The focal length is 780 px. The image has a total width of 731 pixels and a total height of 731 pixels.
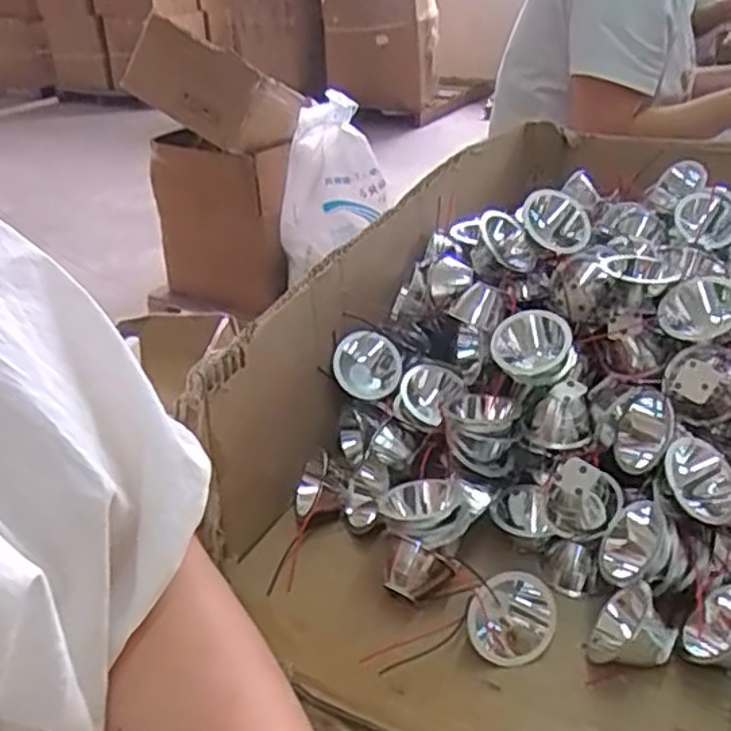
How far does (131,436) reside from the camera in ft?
0.879

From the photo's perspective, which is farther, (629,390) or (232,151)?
(232,151)

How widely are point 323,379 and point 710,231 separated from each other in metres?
0.268

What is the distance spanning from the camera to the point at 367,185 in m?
1.417

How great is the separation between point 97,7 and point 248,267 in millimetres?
945

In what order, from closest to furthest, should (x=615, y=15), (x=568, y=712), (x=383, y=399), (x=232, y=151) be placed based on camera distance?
(x=568, y=712) < (x=383, y=399) < (x=615, y=15) < (x=232, y=151)

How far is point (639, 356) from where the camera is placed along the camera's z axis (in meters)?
0.422

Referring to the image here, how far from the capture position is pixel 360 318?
470 mm

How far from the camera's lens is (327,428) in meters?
0.484

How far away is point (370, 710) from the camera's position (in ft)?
1.134

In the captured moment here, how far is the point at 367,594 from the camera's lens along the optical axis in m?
0.395

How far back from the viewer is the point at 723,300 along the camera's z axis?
38.7 cm

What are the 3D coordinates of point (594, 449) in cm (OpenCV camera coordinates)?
(12.3, 4.5, 41.7)

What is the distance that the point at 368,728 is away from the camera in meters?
0.342

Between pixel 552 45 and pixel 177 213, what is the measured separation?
36.32 inches

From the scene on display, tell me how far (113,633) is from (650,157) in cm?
49.6

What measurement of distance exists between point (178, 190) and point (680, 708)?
132.0 cm

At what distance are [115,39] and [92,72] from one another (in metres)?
0.135

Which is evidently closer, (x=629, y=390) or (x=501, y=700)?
(x=501, y=700)

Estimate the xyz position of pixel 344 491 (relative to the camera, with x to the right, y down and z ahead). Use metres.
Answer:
(-0.012, 0.071, 0.439)

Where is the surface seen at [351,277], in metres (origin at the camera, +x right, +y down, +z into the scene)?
(-0.008, -0.052, 0.457)

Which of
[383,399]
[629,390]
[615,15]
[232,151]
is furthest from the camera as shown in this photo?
[232,151]

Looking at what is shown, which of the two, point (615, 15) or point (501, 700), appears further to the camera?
point (615, 15)
